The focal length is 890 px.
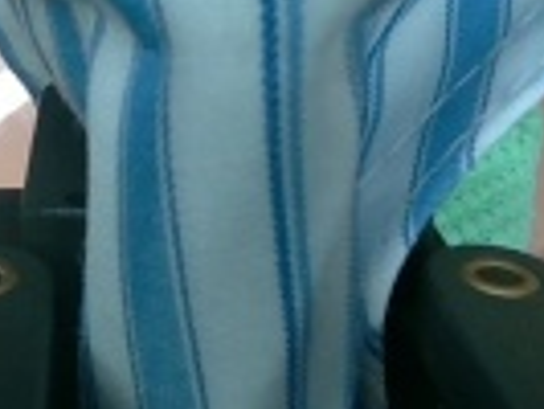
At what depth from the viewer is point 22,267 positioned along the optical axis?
0.253 feet

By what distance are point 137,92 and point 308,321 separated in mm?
22

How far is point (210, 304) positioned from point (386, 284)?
21mm

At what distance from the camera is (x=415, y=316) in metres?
0.08

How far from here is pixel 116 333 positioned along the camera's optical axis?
0.07 meters

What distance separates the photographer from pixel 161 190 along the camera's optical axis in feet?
0.21

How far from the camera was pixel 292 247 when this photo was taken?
0.221ft

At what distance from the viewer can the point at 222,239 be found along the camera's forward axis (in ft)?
0.22

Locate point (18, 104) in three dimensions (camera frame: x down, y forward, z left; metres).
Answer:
(-0.028, 0.239, 0.071)

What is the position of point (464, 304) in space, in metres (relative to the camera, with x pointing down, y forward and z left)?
(0.008, 0.079, -0.016)

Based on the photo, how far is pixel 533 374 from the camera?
7.1 cm

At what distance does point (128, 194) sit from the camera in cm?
6.6

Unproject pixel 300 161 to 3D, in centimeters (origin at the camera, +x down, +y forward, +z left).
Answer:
(-0.3, 6.5, -0.2)

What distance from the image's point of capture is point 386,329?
85 millimetres
